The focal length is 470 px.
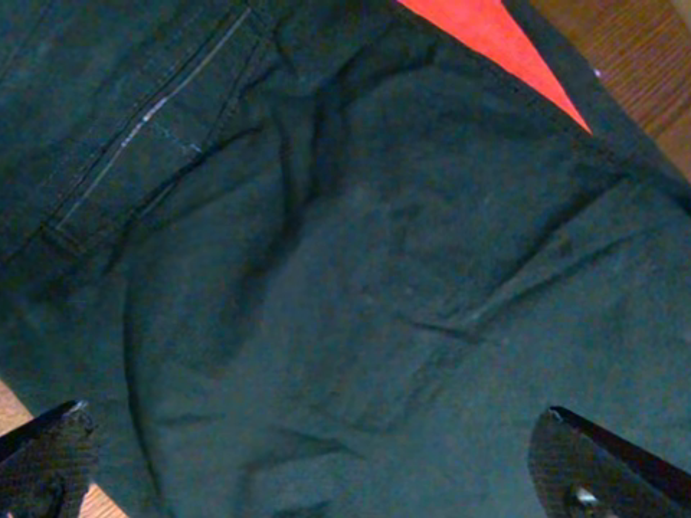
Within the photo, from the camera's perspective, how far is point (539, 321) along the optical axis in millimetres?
248

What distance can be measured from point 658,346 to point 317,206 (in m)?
0.213

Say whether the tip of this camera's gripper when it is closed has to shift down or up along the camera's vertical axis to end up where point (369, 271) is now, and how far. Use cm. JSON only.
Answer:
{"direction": "up", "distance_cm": 2.9}

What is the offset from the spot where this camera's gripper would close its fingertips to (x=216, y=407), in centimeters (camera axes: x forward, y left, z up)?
(10.5, 4.9, -3.0)

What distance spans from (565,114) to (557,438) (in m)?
0.214

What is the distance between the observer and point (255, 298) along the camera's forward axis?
0.204m

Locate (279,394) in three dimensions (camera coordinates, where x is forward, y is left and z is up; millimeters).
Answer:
(208, 30, -61)

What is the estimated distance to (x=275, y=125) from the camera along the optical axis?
0.693ft

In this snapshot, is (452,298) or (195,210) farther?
(452,298)

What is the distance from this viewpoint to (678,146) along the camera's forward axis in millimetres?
326

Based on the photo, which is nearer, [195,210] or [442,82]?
[195,210]

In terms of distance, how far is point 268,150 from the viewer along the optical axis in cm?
21.0

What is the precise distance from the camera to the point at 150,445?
0.628ft

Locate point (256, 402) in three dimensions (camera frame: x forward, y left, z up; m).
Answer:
(0.205, 0.039, -0.063)

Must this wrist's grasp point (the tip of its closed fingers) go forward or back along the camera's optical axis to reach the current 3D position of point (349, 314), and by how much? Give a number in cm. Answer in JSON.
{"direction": "forward", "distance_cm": 12.0}

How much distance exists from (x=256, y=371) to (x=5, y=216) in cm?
12.9

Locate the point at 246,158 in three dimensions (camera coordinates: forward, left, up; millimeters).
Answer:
(208, 45, 45)

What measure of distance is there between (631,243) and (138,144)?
0.261m

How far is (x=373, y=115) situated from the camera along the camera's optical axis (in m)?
0.221

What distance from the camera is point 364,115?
220 millimetres

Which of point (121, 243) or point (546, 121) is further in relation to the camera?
point (546, 121)

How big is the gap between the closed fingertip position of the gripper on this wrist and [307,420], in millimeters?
124

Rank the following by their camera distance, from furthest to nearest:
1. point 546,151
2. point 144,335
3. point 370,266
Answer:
point 546,151 > point 370,266 > point 144,335

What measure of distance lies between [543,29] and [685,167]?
135 mm

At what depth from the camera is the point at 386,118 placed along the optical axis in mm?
223

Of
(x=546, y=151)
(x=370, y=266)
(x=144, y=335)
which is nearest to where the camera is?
(x=144, y=335)

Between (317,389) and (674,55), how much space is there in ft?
1.082
